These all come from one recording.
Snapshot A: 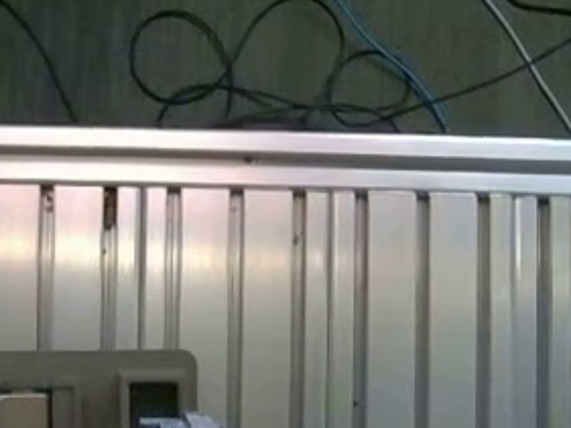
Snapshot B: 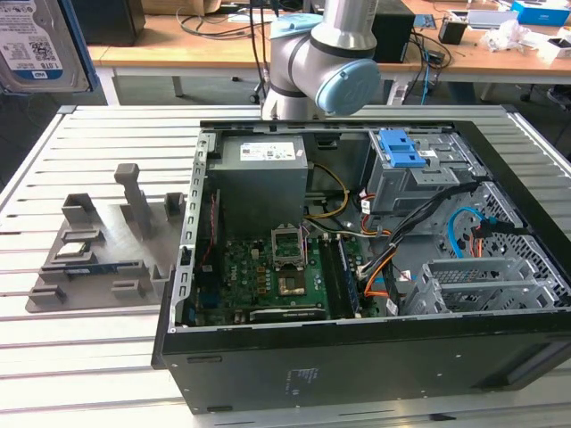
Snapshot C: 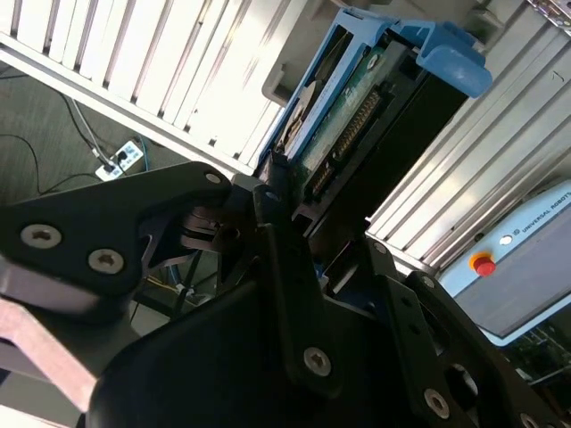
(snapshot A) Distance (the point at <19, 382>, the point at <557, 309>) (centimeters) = 35
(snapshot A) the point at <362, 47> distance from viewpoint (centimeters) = 147
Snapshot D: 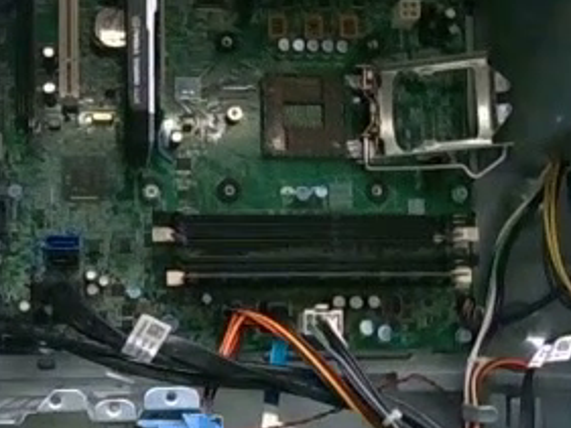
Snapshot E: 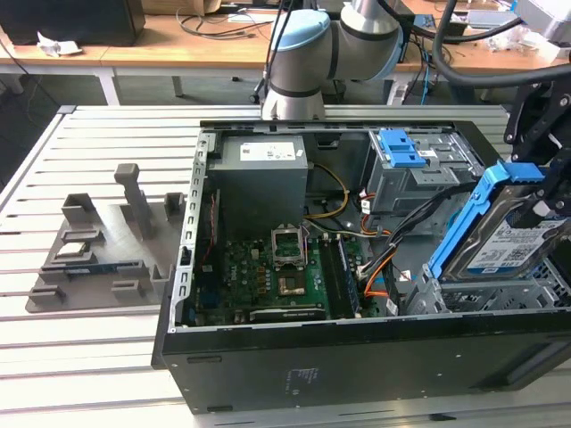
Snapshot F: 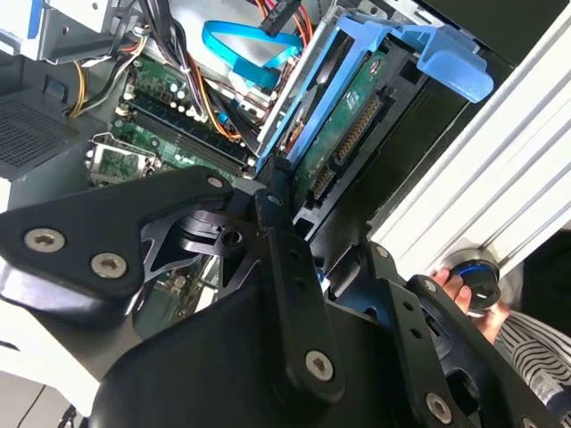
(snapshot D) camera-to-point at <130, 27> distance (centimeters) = 34
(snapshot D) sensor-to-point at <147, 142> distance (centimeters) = 33
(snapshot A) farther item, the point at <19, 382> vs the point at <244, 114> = point at <244, 114>
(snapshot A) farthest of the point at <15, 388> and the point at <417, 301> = point at <417, 301>
